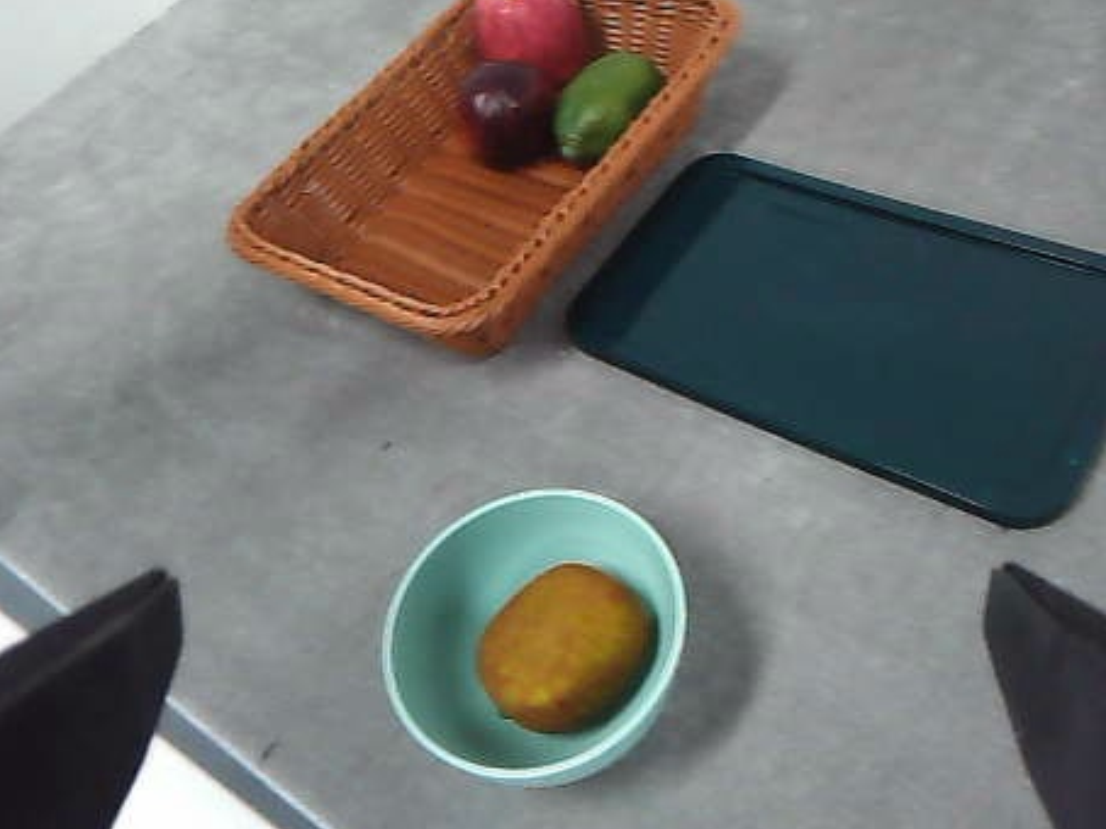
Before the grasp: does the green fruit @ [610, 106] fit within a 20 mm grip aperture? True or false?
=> false
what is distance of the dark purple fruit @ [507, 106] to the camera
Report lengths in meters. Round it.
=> 0.64
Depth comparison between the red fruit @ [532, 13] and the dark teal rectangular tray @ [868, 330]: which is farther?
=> red fruit
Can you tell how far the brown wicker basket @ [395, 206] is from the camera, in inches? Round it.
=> 27
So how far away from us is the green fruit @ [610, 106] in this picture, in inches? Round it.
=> 25
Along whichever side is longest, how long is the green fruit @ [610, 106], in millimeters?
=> 72
